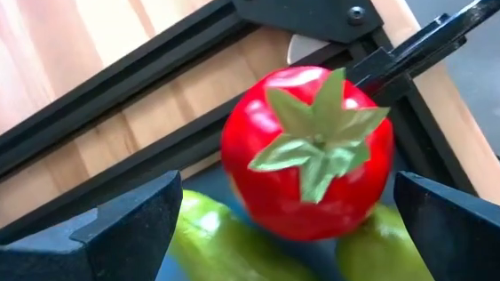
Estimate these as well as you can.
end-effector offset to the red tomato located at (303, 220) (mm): 4 right, 8 down, 12 back
